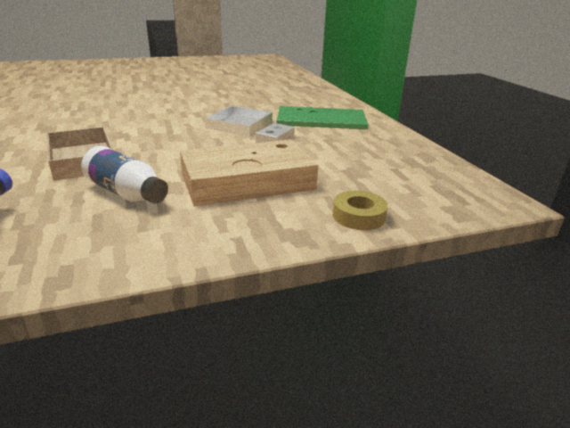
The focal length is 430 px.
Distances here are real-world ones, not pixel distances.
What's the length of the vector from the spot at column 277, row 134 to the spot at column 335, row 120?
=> 15 centimetres
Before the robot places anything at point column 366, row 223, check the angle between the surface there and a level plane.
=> 90°
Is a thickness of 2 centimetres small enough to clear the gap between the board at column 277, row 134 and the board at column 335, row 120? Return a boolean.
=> true
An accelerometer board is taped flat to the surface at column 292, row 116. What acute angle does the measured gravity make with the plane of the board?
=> 89°
